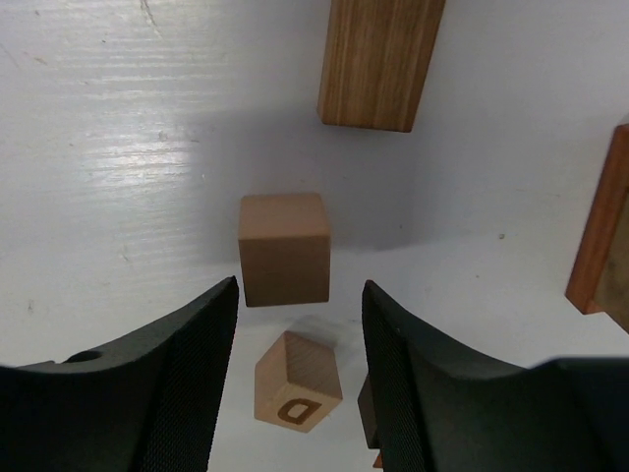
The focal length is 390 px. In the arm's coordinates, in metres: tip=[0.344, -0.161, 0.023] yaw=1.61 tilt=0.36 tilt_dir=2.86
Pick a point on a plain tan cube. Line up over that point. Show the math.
Plain tan cube: at (284, 248)
Going straight down, the gripper lands at: (297, 284)
Gap right in the picture ≈ -0.005 m
Gap up in the picture ≈ 0.025 m
Picture right, in the arm's axes = (cos(yaw), sin(yaw)) = (cos(1.61), sin(1.61)) = (-0.039, 0.999)
Picture up, in the arm's axes = (-sin(yaw), cos(yaw)) = (-0.999, -0.039)
Move = gap right × picture right + gap up × picture up = -0.005 × (-0.039, 0.999) + 0.025 × (-0.999, -0.039) = (-0.025, -0.006) m
Goal = tip + move = (0.344, -0.161) + (-0.025, -0.006) = (0.319, -0.167) m
Length of the move = √((-0.025)² + (-0.006)²) = 0.026 m
Lined up to begin with (within 0.02 m)? 0.026 ≥ 0.02, so no
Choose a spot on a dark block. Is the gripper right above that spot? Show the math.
Dark block: at (366, 413)
Going straight down, the gripper lands at: (297, 284)
Gap right in the picture ≈ 0.036 m
Gap up in the picture ≈ -0.099 m
Picture right, in the arm's axes = (cos(yaw), sin(yaw)) = (cos(1.61), sin(1.61)) = (-0.039, 0.999)
Picture up, in the arm's axes = (-sin(yaw), cos(yaw)) = (-0.999, -0.039)
Move = gap right × picture right + gap up × picture up = 0.036 × (-0.039, 0.999) + (-0.099) × (-0.999, -0.039) = (0.097, 0.040) m
Goal = tip + move = (0.344, -0.161) + (0.097, 0.040) = (0.441, -0.121) m
Length of the move = √(0.097² + 0.040²) = 0.105 m
Lined up (within 0.02 m)? 0.105 ≥ 0.02, so no
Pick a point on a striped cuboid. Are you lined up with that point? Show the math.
Striped cuboid: at (379, 61)
Going straight down, the gripper lands at: (297, 284)
Gap right in the picture ≈ 0.025 m
Gap up in the picture ≈ 0.079 m
Picture right, in the arm's axes = (cos(yaw), sin(yaw)) = (cos(1.61), sin(1.61)) = (-0.039, 0.999)
Picture up, in the arm's axes = (-sin(yaw), cos(yaw)) = (-0.999, -0.039)
Move = gap right × picture right + gap up × picture up = 0.025 × (-0.039, 0.999) + 0.079 × (-0.999, -0.039) = (-0.080, 0.022) m
Goal = tip + move = (0.344, -0.161) + (-0.080, 0.022) = (0.264, -0.139) m
Length of the move = √((-0.080)² + 0.022²) = 0.083 m
Lined up (within 0.02 m)? 0.083 ≥ 0.02, so no
